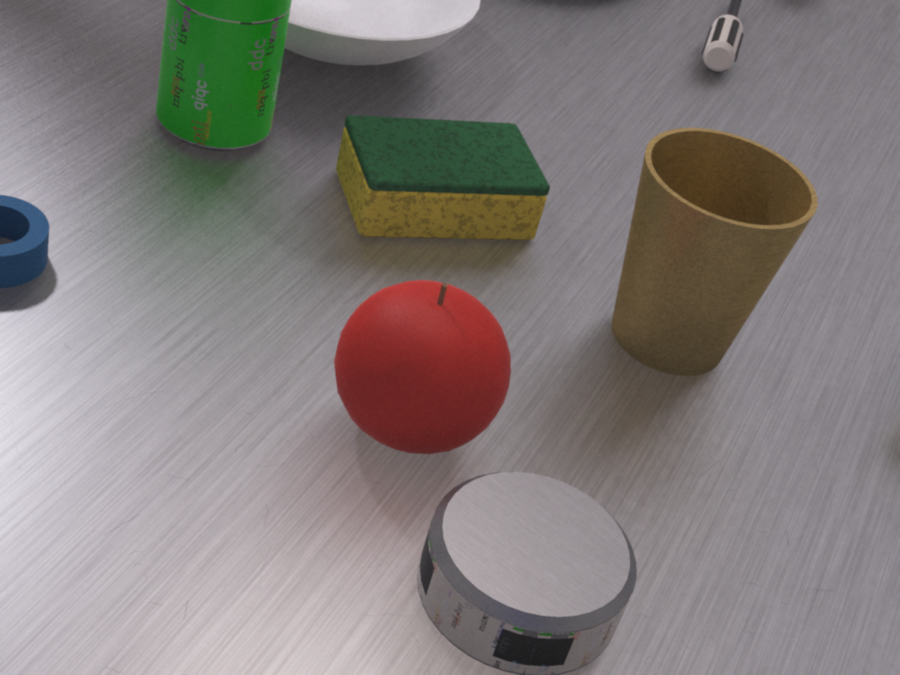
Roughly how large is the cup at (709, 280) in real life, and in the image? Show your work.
Actual span ~ 12.4 cm
Edge pixels: (691, 375), (739, 136)
Span in pixels = sqrt((739 - 691)**2 + (375 - 136)**2) = 244 px
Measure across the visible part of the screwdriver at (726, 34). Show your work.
Actual span ~ 2.5 cm
Edge pixels: (709, 29), (742, 40)
Span in pixels = sqrt((742 - 709)**2 + (40 - 29)**2) = 35 px
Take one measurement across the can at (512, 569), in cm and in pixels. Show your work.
Actual span ~ 8.2 cm
Edge pixels: (425, 540), (626, 607)
Span in pixels = sqrt((626 - 425)**2 + (607 - 540)**2) = 212 px
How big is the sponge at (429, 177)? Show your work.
Actual span ~ 11.5 cm
Edge pixels: (338, 175), (546, 181)
Span in pixels = sqrt((546 - 338)**2 + (181 - 175)**2) = 208 px
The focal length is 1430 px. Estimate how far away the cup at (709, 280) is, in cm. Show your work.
Distance from the camera = focal length * actual span / span in pixels = 1430 * 12.4 / 244 = 72.7 cm
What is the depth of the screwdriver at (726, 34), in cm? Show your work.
Distance from the camera = focal length * actual span / span in pixels = 1430 * 2.5 / 35 = 102.1 cm
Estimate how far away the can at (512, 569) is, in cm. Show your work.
Distance from the camera = focal length * actual span / span in pixels = 1430 * 8.2 / 212 = 55.3 cm
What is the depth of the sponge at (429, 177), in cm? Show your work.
Distance from the camera = focal length * actual span / span in pixels = 1430 * 11.5 / 208 = 79.1 cm
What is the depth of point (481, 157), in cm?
78.6
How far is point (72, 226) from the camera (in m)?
0.719
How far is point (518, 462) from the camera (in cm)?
65.5
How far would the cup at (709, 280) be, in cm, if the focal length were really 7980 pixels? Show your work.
Distance from the camera = focal length * actual span / span in pixels = 7980 * 12.4 / 244 = 405.5 cm
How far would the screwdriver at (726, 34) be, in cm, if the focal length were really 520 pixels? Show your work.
Distance from the camera = focal length * actual span / span in pixels = 520 * 2.5 / 35 = 37.1 cm
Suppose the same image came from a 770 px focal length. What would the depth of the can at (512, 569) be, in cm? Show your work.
Distance from the camera = focal length * actual span / span in pixels = 770 * 8.2 / 212 = 29.8 cm
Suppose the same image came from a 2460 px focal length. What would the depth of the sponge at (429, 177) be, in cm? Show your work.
Distance from the camera = focal length * actual span / span in pixels = 2460 * 11.5 / 208 = 136.0 cm
